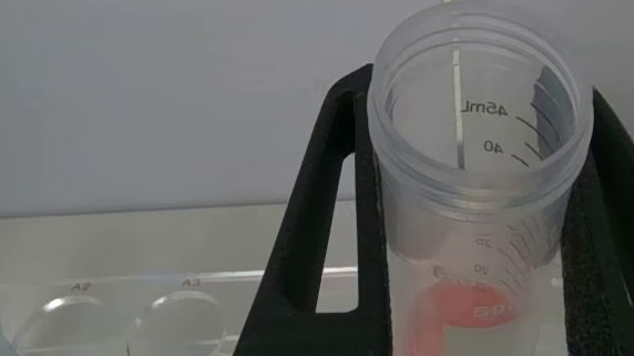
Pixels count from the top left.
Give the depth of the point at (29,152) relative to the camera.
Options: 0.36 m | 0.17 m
0.36 m
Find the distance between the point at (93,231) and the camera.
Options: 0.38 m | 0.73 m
0.38 m
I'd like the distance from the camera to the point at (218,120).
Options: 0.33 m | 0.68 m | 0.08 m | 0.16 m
0.33 m
